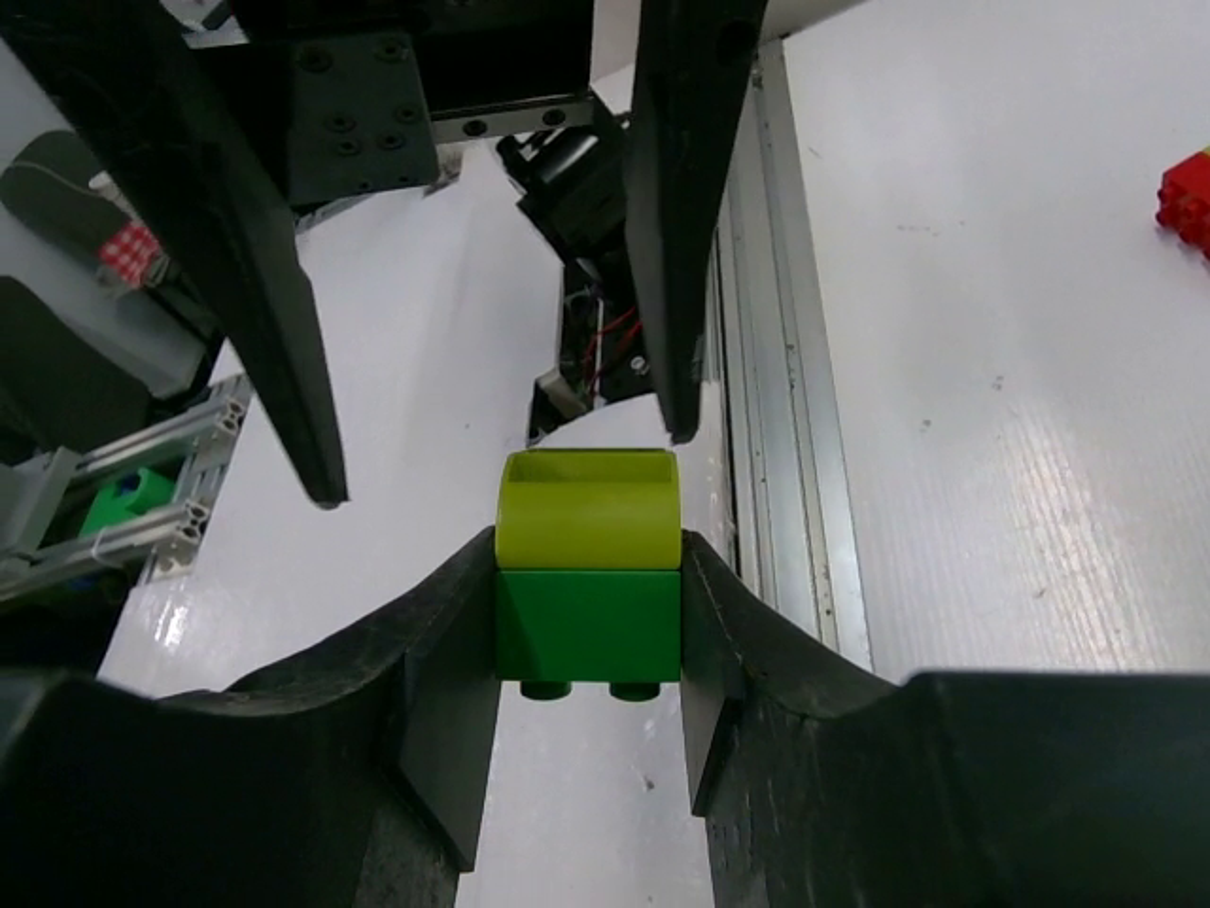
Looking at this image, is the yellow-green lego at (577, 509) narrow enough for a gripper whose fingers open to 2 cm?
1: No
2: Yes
1
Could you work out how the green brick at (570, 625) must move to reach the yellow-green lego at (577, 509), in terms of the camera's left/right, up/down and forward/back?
right by 0.1 cm, up by 1.9 cm, forward by 0.2 cm
